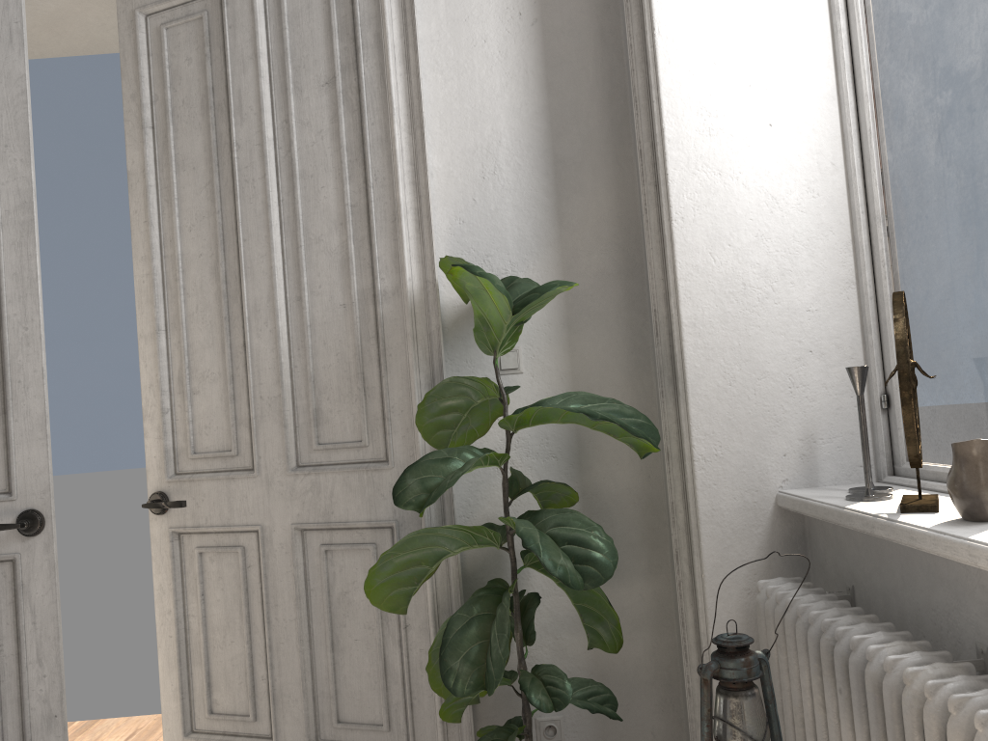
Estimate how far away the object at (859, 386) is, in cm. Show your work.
Edges: (867, 365), (866, 501)
Actual size ≈ 31.3 cm
Apparent size = √((867 − 866)² + (501 − 365)²) = 136 px
Focal length ≈ 860 px
Depth = focal length × actual size ÷ apparent size = 860 × 31.3 ÷ 136 = 197.9 cm
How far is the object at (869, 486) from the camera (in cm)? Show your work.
Edges: (867, 365), (868, 501)
Actual size ≈ 29.6 cm
Apparent size = √((868 − 867)² + (501 − 365)²) = 136 px
Depth = focal length × actual size ÷ apparent size = 860 × 29.6 ÷ 136 = 187.2 cm
